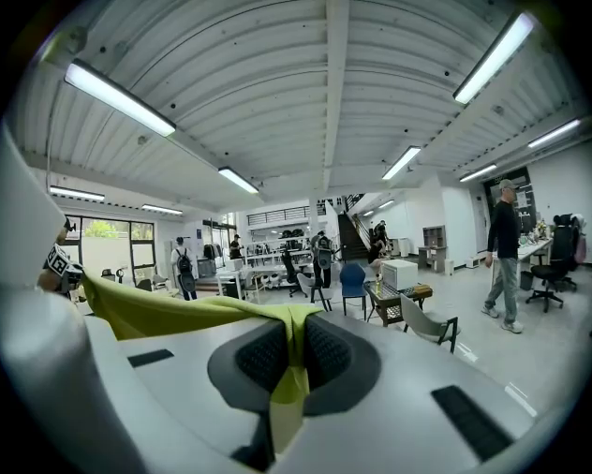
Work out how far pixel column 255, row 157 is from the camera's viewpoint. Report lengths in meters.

About 2.81 m.

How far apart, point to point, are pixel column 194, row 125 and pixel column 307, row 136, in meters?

About 1.92 m.

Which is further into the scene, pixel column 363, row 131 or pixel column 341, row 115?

Pixel column 363, row 131.

